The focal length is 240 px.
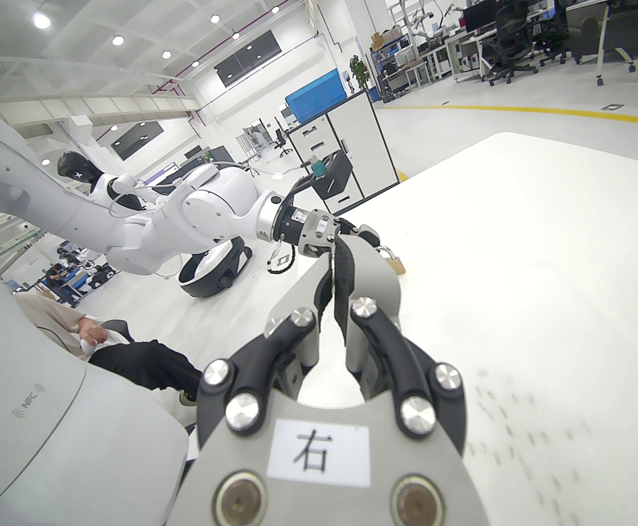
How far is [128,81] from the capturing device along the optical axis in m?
4.868

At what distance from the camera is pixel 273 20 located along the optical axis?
5297 millimetres

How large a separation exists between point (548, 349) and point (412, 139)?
3742mm

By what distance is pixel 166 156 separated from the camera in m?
5.777

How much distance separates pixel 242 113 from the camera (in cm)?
594.0

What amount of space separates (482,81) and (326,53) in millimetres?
3610

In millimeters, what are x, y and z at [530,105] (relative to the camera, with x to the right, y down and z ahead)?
(2279, -1557, 2374)

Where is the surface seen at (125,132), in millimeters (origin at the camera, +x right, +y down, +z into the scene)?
(-4633, -2855, 5482)

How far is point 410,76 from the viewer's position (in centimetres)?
553.9

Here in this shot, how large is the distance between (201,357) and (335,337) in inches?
66.72

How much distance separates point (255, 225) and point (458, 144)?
9.435ft

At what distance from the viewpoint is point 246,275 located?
239.3cm

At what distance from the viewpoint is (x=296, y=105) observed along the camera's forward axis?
1.832 metres

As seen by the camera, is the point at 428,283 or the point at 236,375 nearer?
the point at 236,375

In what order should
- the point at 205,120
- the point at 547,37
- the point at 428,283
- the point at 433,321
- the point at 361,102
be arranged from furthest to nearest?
the point at 205,120, the point at 547,37, the point at 361,102, the point at 428,283, the point at 433,321

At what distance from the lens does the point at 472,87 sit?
3.917 meters

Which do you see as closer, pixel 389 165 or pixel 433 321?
pixel 433 321
